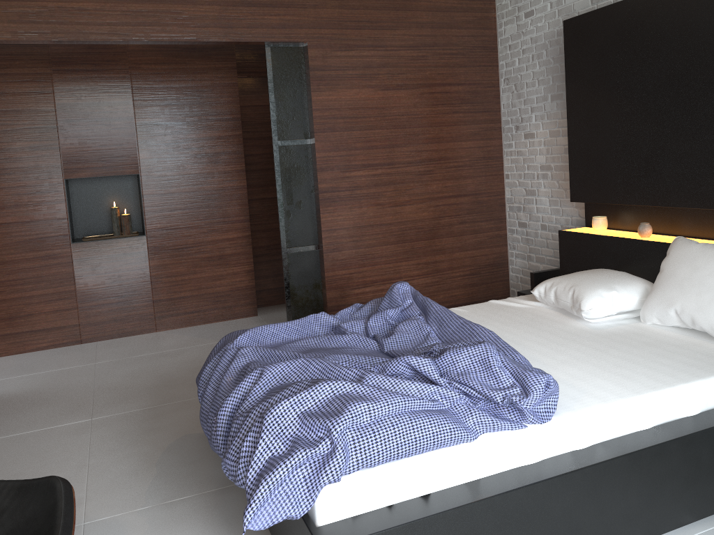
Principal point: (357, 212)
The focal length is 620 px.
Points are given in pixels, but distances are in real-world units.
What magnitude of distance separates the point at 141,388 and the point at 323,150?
1.90 m

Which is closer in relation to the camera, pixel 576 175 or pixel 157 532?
pixel 157 532

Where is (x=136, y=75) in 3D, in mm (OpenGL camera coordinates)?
(-1749, 1087, -4880)

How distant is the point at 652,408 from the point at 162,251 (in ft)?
13.0

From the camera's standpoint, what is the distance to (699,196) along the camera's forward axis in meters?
2.99

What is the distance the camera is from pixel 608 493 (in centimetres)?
187

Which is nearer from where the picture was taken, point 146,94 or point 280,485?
point 280,485

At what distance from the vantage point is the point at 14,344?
466 centimetres

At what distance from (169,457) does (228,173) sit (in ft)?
9.18

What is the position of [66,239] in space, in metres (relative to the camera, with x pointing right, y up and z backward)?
(-2.24, -0.21, -4.76)

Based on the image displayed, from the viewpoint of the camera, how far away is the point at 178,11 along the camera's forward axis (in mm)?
3801

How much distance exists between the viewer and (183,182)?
5058 mm

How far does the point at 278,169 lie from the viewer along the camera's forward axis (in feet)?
13.7

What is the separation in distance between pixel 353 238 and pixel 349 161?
537mm

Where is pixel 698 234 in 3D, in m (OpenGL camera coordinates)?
(1.75, -0.11, -3.15)

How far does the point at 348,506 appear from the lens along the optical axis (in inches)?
65.2

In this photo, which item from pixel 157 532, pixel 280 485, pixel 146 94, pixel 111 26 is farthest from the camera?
pixel 146 94

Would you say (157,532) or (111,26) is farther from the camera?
(111,26)

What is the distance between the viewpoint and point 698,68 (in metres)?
2.93

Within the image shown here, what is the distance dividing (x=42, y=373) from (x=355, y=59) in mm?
3018

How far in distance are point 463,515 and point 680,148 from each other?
2.24 metres

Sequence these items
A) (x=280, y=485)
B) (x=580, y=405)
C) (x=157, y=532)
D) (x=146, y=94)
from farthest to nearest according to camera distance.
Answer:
(x=146, y=94) → (x=157, y=532) → (x=580, y=405) → (x=280, y=485)

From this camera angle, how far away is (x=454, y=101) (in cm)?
456
